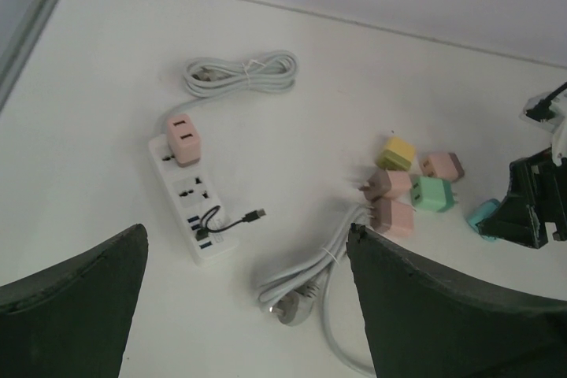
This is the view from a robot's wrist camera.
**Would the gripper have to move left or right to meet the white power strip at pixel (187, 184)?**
Left

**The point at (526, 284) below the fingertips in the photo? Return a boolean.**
True

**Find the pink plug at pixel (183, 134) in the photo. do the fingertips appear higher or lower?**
Lower

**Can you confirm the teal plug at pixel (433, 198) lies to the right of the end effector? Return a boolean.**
True

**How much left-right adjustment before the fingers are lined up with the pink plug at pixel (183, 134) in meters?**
0.068 m left

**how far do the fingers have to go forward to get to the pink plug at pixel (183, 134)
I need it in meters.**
Approximately 0.189 m

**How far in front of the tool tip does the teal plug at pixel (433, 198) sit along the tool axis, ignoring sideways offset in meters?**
Approximately 0.189 m

